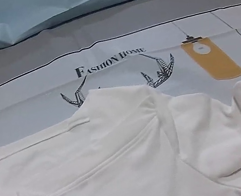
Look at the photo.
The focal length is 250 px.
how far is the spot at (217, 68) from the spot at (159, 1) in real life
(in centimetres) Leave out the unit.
27.6
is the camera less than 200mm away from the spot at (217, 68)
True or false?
false
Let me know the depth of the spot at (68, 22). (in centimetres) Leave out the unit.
58.9
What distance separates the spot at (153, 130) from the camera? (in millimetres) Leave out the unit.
310
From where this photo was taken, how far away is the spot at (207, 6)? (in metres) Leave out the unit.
0.529
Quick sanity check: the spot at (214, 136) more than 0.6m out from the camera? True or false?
false
